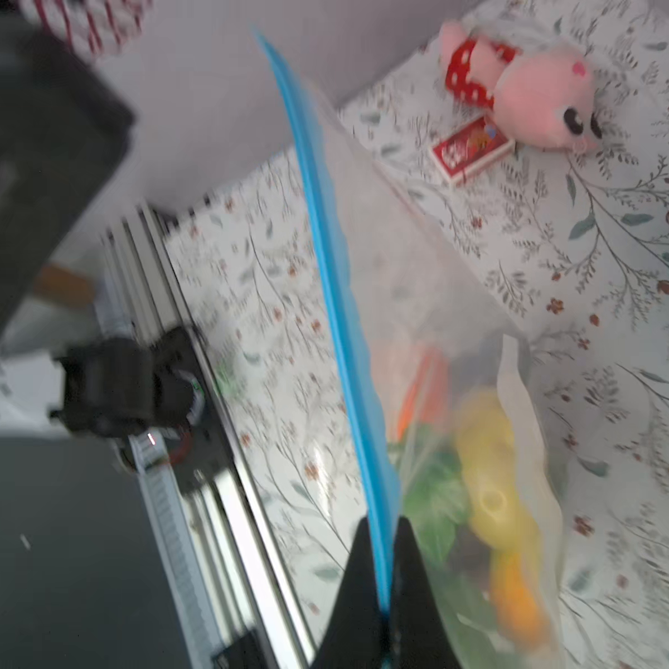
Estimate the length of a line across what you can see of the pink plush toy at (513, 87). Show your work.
Actual span ≈ 16.7 cm
Opposite edges: (446, 74), (593, 104)
Span in pixels = √((593 − 446)² + (104 − 74)²) = 150 px
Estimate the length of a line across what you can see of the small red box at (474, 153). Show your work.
Actual span ≈ 5.9 cm
Opposite edges: (459, 129), (484, 168)
Span in pixels = √((484 − 459)² + (168 − 129)²) = 46 px
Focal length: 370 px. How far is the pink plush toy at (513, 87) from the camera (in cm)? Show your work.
Depth = focal length × actual span / span in pixels = 370 × 16.7 / 150 = 41.2 cm
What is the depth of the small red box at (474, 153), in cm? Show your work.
Depth = focal length × actual span / span in pixels = 370 × 5.9 / 46 = 47.5 cm
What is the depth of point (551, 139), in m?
0.385
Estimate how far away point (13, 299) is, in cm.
6.9
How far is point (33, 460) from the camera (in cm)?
50.9
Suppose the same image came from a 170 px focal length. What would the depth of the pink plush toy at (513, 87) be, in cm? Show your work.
Depth = focal length × actual span / span in pixels = 170 × 16.7 / 150 = 18.9 cm
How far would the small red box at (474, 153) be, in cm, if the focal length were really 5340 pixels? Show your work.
Depth = focal length × actual span / span in pixels = 5340 × 5.9 / 46 = 684.9 cm
